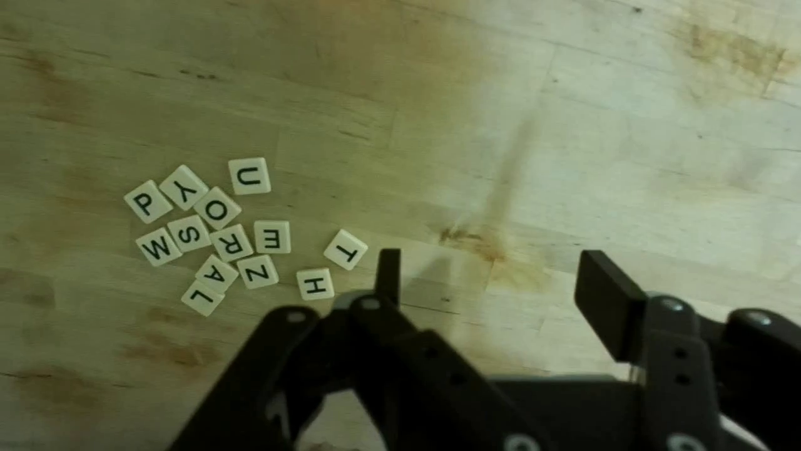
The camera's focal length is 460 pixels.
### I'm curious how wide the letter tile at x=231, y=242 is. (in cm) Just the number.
2.0

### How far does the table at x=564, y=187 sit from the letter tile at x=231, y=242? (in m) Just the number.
0.184

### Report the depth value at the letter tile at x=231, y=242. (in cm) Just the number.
25.3

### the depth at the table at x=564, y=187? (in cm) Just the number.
24.9

